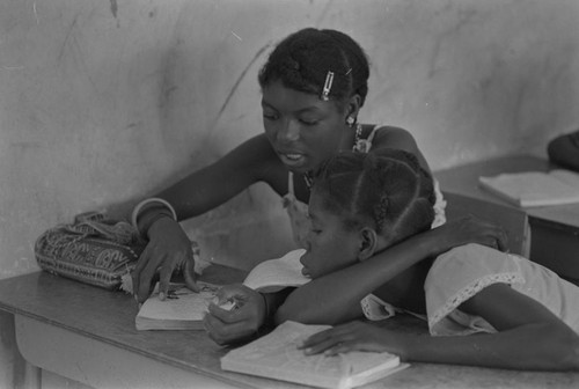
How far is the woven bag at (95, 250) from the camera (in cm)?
265.4
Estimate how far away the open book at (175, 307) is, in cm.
247.9
